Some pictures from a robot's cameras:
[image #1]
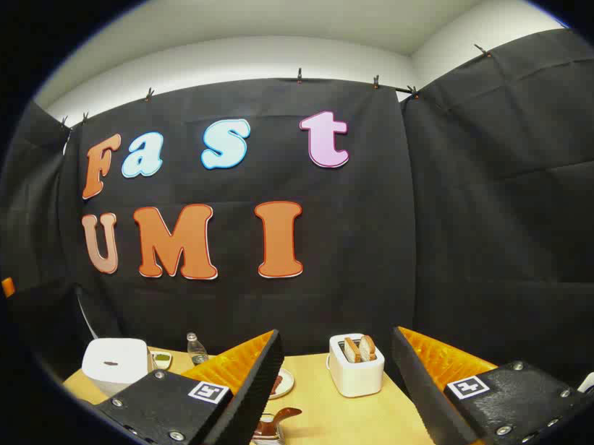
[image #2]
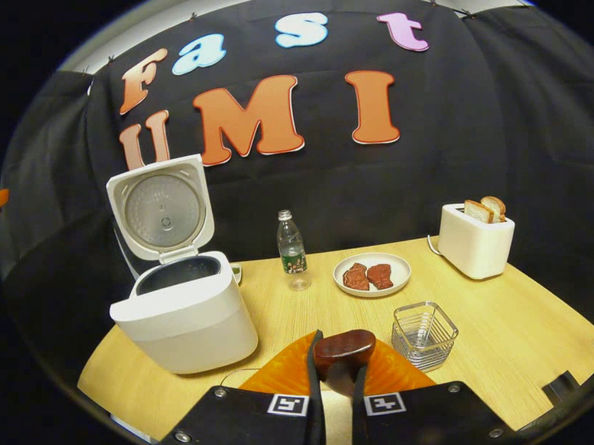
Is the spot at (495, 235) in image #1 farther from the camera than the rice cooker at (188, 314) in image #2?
yep
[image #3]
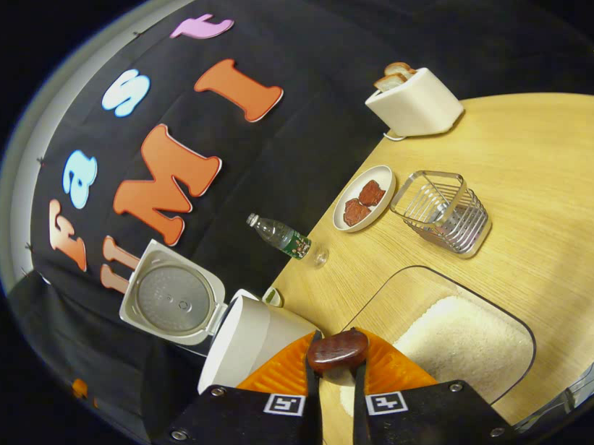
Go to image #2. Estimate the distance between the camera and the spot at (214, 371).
31.9 cm
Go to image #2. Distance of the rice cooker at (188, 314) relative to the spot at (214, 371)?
17.6 cm
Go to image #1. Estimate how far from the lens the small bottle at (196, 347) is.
55.9 cm
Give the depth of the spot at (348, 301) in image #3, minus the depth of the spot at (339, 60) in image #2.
-19.0 cm
